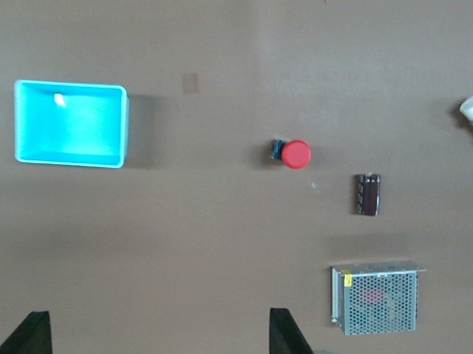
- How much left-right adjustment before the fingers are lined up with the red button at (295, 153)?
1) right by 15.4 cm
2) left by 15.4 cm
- 1
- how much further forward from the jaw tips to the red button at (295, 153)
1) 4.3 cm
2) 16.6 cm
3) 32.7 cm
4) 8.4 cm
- 3
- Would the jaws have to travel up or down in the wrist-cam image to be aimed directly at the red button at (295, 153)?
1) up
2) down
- 1
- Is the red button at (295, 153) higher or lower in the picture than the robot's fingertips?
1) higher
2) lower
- 1
